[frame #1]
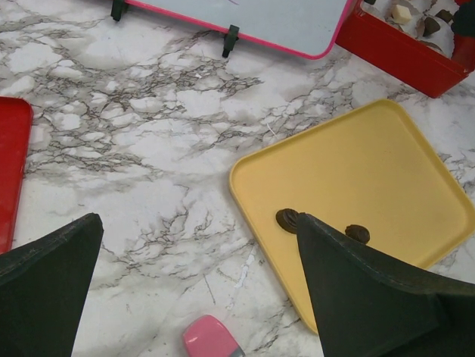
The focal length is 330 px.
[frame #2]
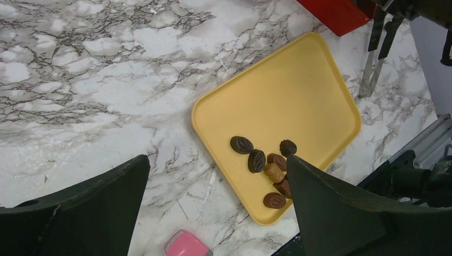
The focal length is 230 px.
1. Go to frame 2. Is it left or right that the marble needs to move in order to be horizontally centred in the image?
right
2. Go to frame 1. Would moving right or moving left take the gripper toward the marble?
left
